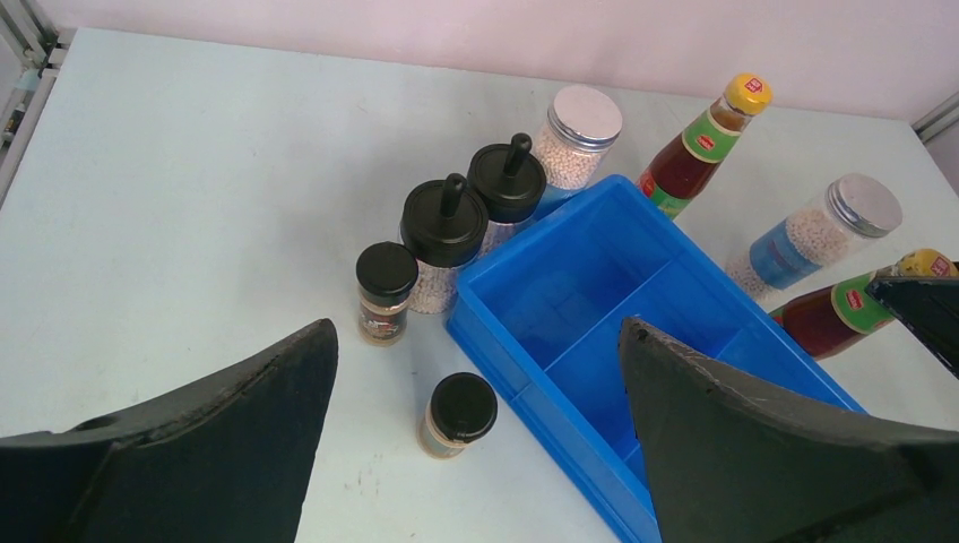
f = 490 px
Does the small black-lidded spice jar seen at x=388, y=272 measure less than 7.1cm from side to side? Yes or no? yes
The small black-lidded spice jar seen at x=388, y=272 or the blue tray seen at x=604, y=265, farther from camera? the blue tray
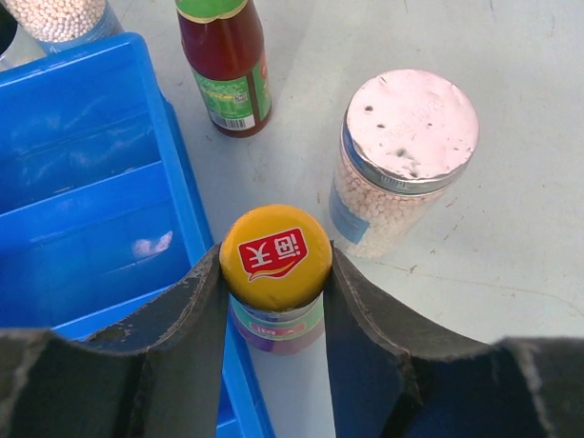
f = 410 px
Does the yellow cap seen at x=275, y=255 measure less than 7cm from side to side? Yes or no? yes
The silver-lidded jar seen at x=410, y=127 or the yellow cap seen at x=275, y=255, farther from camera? the silver-lidded jar
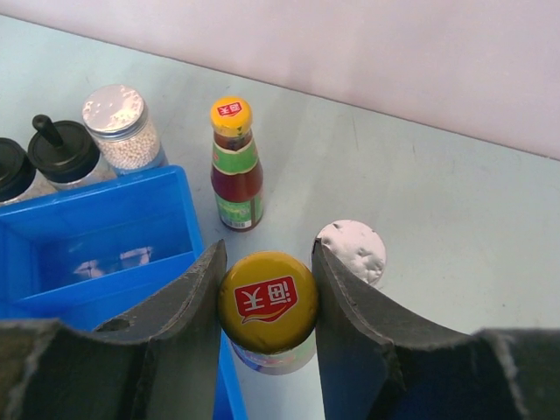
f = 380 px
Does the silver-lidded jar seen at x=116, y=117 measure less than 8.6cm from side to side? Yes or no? yes
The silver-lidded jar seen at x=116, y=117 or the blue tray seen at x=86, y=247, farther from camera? the blue tray
